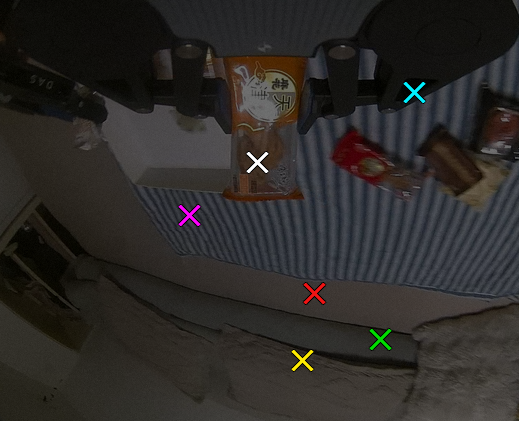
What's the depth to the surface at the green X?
About 27.6 inches

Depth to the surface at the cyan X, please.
About 2.9 inches

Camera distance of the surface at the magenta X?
About 22.4 inches

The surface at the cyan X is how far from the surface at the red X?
About 26.4 inches

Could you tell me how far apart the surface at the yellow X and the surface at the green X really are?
About 10.3 inches

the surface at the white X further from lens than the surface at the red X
No

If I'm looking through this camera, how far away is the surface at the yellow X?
About 29.6 inches

